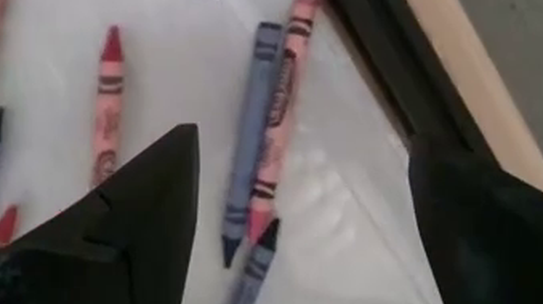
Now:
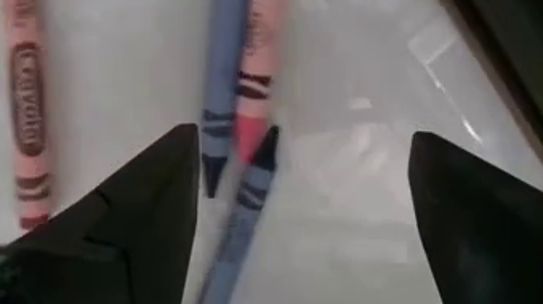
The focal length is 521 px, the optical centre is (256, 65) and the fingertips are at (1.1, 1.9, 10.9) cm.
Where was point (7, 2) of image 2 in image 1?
[99, 122]
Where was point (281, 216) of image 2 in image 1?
[277, 287]
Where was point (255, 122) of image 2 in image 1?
[263, 215]
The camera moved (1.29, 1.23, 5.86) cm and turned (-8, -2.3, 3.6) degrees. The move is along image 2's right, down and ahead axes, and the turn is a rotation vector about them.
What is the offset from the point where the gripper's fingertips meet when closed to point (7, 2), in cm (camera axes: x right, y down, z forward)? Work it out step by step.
In image 1: (99, 122)
Lens distortion: small
Corrected for the turn = (99, 122) rotated by (8, 2.3, -3.6) degrees = (124, 58)
Parallax in x = 124 - 7 = 117 px
Pixels from centre = 124 - 256 = -132 px
Depth = (focal length * move right - pixels from centre * move ahead) / parallax = (521 * 1.29 - (-132) * 5.86) / 117 = (672.09 - (-773.52)) / 117 = 1445.61 / 117 = 12.4 cm
Right of the camera = (x - centre x) * depth / focal length = (7 - 256) * 12.4 / 521 = -5.9 cm
Down from the camera = (y - centre y) * depth / focal length = (2 - 65) * 12.4 / 521 = -1.5 cm
Offset = (right, down, depth) - fingertips = (-5.9, -1.5, 12.4) - (1.1, 1.9, 10.9) = (-7.0, -3.4, 1.5) cm
If I closed now, would that point be between the fingertips? no
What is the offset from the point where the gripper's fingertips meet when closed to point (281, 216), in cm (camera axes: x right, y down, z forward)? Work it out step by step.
In image 1: (277, 287)
Lens distortion: small
Corrected for the turn = (277, 287) rotated by (8, 2.3, -3.6) degrees = (308, 204)
Parallax in x = 308 - 281 = 27 px
Pixels from centre = 308 - 256 = 52 px
Depth = (focal length * move right - pixels from centre * move ahead) / parallax = (521 * 1.29 - 52 * 5.86) / 27 = (672.09 - 304.72) / 27 = 367.37 / 27 = 13.6 cm
Right of the camera = (x - centre x) * depth / focal length = (281 - 256) * 13.6 / 521 = 0.7 cm
Down from the camera = (y - centre y) * depth / focal length = (216 - 65) * 13.6 / 521 = 3.9 cm
Offset = (right, down, depth) - fingertips = (0.7, 3.9, 13.6) - (1.1, 1.9, 10.9) = (-0.4, 2.0, 2.7) cm
If I closed now, would that point be between the fingertips? no
